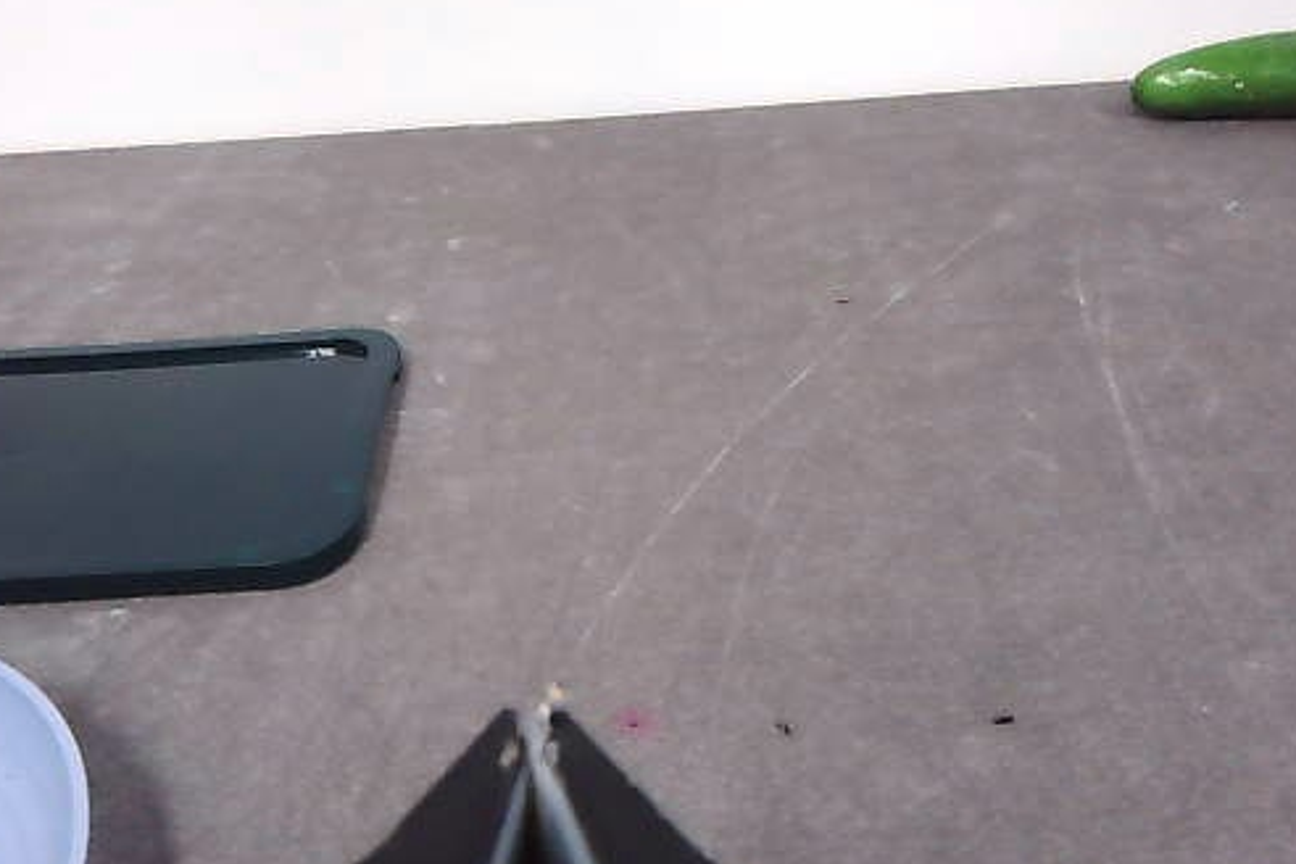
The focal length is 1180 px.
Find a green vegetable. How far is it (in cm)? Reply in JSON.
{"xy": [1252, 72], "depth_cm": 61.8}
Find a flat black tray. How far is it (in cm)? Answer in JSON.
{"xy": [35, 464], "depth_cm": 41.5}
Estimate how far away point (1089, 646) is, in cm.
31.0
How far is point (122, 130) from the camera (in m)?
0.741
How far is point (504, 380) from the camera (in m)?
0.455
